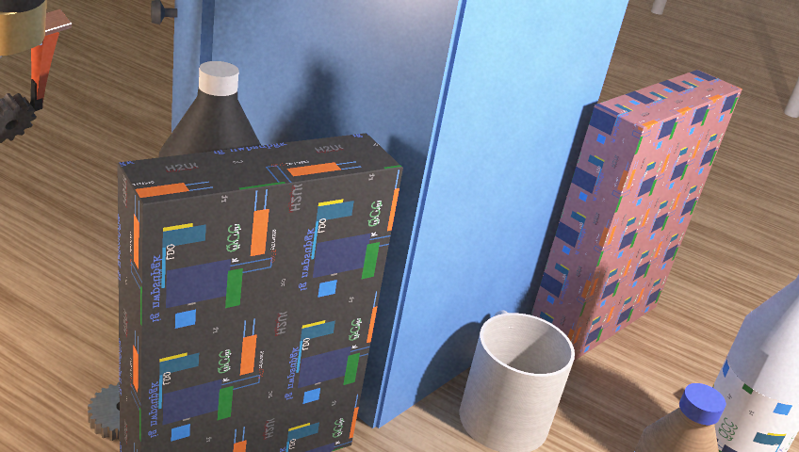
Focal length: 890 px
[request] Please tell me the depth of the mug at pixel (510, 394) as seen from the camera. [cm]
[reply] About 79.0 cm.
[request] Depth reading at the box at pixel (631, 204)? [cm]
[reply] About 85.6 cm.
[request] Of the two, the point at (428, 80) and the point at (307, 436), which is closest to the camera?
[reply] The point at (428, 80).
[request] Need to know if the point at (364, 416) is further from the camera than the point at (133, 443).
[reply] Yep.
[request] what is distance of the point at (415, 330) to the camera
[cm]
[reply] About 78.7 cm.
[request] How far back from the lens is the point at (333, 175)? [cm]
[reply] About 62.3 cm.
[request] How far do you reckon the mug at pixel (510, 394) is from the point at (333, 175)? [cm]
[reply] About 28.7 cm.
[request] Say the depth of the point at (220, 362). [cm]
[reply] About 66.2 cm.
